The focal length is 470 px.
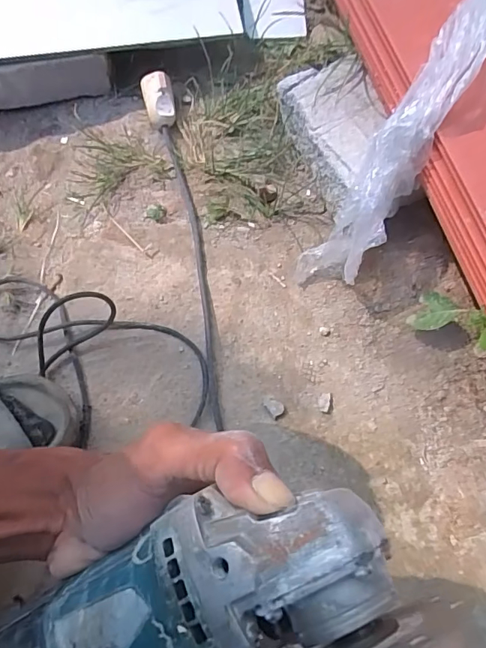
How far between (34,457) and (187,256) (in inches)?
17.29

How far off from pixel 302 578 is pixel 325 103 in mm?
612

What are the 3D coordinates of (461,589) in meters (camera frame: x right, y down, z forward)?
(0.248, 0.300, 0.522)

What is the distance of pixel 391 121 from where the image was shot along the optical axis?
1.678 feet

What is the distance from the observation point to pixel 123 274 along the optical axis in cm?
63.4

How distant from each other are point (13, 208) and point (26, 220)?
0.096 ft

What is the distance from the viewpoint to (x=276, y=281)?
2.109 feet

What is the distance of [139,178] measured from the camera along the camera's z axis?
2.260 feet

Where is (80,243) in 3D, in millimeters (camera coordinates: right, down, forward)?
(-227, -112, 661)

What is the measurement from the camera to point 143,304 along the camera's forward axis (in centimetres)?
62.1

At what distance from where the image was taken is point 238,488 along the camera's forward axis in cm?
18.1

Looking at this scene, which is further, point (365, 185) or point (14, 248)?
point (14, 248)

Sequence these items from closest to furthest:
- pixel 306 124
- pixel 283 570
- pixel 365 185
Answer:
pixel 283 570 < pixel 365 185 < pixel 306 124

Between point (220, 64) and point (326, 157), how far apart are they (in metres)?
0.26

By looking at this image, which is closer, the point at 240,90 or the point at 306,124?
the point at 306,124

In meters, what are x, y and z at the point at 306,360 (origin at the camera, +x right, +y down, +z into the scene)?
(0.083, 0.048, 0.611)

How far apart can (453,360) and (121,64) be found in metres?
0.61

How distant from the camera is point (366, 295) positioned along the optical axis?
2.106ft

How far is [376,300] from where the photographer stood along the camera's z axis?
2.101 ft

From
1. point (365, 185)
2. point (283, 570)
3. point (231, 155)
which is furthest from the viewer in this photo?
point (231, 155)

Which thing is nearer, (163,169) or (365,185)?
(365,185)

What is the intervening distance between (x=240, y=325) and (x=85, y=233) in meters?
0.26

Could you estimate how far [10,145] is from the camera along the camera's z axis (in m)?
0.73
